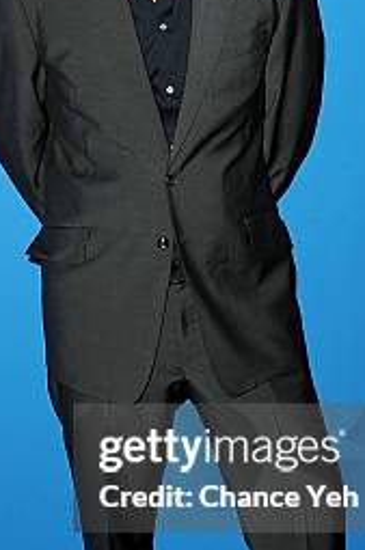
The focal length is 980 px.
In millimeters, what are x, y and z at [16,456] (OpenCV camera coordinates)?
(-398, 433, 2358)

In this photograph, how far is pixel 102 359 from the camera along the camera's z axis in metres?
1.92

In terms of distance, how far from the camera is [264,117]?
6.70 feet

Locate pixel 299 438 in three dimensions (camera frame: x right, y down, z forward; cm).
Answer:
(24, 34, 203)

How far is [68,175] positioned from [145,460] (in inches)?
23.7

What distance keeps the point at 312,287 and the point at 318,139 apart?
369 millimetres

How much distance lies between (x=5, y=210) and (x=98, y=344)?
1.48ft

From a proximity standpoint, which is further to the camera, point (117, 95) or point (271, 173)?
point (271, 173)

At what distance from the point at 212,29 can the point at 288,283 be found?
0.55 metres

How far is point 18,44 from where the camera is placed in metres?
1.86

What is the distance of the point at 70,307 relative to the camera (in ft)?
6.33

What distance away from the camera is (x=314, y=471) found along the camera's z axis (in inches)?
79.4

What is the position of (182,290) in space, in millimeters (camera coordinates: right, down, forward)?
(0, 29, 1910)

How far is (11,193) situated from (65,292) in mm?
360

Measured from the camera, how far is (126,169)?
1.83 m

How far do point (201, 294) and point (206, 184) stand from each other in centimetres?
21

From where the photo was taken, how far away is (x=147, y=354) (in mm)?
1904

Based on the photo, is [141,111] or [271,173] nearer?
[141,111]

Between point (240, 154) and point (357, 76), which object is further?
point (357, 76)

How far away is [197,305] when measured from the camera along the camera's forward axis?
1904 mm

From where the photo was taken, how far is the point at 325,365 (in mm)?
2482
